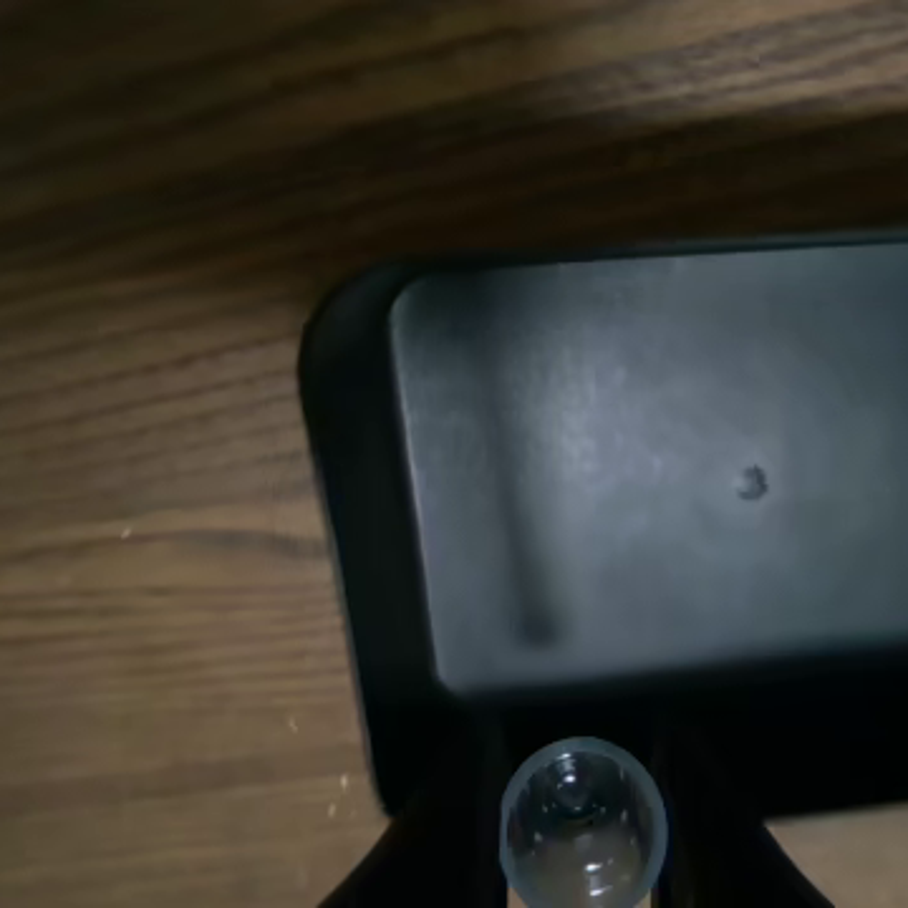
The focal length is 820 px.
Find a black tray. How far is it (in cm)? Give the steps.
Pixel: (785, 493)
Edges: (790, 240), (825, 807)
Size in pixels = √((825 − 790)² + (807 − 240)²) = 568 px
True size ≈ 14.0 cm
Depth = focal length × true size ÷ size in pixels = 820 × 14.0 ÷ 568 = 20.2 cm
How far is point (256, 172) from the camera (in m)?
0.164
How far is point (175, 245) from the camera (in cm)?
16.8
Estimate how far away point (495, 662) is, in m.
0.208
